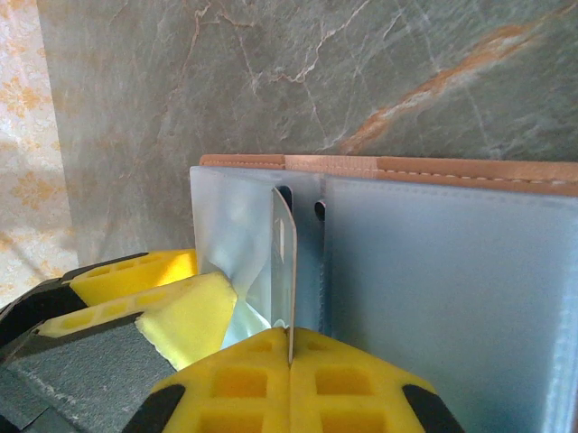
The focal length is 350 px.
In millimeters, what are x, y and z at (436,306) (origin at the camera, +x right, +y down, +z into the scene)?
(33, 21, 80)

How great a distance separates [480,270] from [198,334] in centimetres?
9.1

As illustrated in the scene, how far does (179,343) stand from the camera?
0.113 m

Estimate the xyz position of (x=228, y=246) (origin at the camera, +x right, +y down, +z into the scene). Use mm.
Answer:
(-26, 13, 140)

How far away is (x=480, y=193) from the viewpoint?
7.0cm

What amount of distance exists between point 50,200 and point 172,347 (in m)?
0.573

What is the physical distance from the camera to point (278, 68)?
0.119 m

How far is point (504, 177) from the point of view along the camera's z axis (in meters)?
0.070

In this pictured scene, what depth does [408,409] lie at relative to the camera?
0.186ft

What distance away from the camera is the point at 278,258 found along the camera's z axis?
0.379 ft

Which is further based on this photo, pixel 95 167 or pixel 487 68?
pixel 95 167

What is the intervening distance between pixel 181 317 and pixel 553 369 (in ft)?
0.329

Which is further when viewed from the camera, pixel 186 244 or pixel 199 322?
pixel 186 244

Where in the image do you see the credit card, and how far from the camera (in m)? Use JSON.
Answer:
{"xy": [285, 262], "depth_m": 0.110}

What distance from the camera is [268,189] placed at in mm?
115

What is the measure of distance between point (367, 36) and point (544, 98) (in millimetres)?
45

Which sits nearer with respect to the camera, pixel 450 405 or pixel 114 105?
pixel 450 405

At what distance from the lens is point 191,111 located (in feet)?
0.566

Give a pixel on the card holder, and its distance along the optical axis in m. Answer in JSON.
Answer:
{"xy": [433, 170], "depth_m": 0.082}
